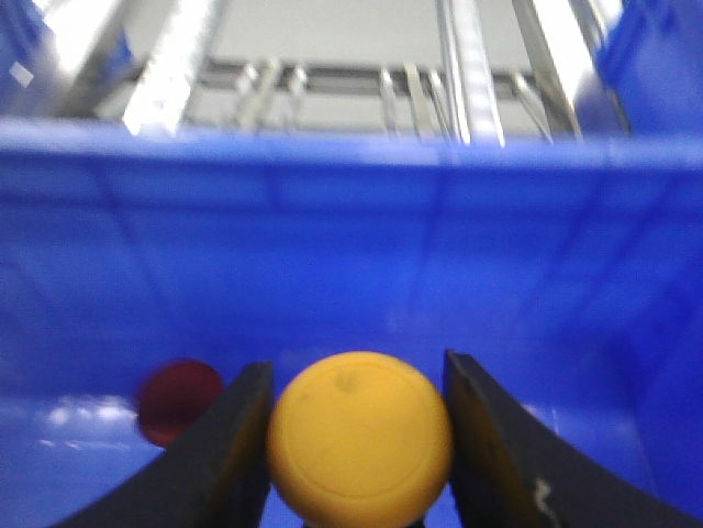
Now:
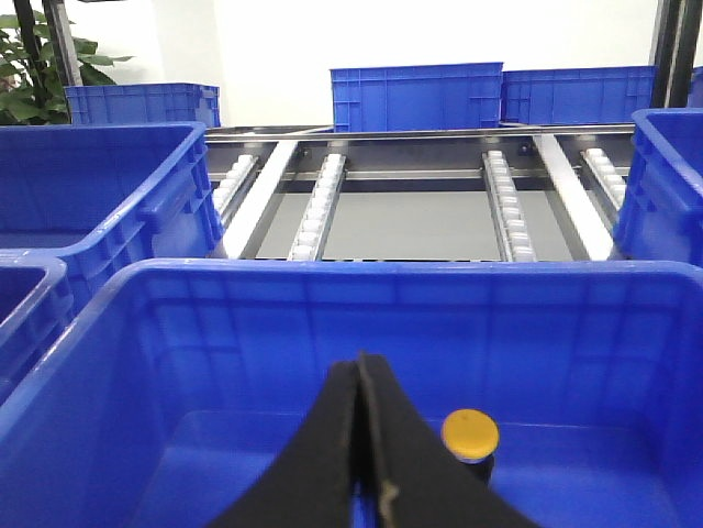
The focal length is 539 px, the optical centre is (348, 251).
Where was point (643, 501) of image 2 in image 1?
[610, 456]
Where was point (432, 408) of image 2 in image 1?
[338, 331]
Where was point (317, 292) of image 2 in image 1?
[128, 186]
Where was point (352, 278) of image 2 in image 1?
[190, 169]
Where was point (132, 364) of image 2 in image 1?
out of view
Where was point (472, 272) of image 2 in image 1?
[411, 162]
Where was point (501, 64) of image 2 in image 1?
out of view
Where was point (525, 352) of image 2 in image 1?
[479, 270]
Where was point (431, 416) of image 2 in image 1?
[336, 338]
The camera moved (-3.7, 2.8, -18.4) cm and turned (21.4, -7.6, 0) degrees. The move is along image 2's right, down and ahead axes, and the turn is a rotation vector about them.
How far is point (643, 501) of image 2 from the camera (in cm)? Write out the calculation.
In image 1: (610, 456)
Lens distortion: small
Corrected for the turn = (610, 456) rotated by (-21.4, 7.6, 0) degrees = (798, 779)
Parallax in y = 779 − 501 = 278 px
Pixels from centre = 779 − 251 = 528 px
Depth = (focal length × move down − pixels from centre × move ahead) ÷ parallax = (539 × 2.8 − 528 × (-18.4)) ÷ 278 = (1509.2 − (-9715.2)) ÷ 278 = 11224.4 ÷ 278 = 40.4 cm
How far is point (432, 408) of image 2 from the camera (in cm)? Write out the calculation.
In image 1: (338, 331)
Lens distortion: small
Corrected for the turn = (338, 331) rotated by (-21.4, 7.6, 0) degrees = (414, 562)
Parallax in y = 562 − 408 = 154 px
Pixels from centre = 562 − 251 = 311 px
Depth = (focal length × move down − pixels from centre × move ahead) ÷ parallax = (539 × 2.8 − 311 × (-18.4)) ÷ 154 = (1509.2 − (-5722.4)) ÷ 154 = 7231.6 ÷ 154 = 47.0 cm
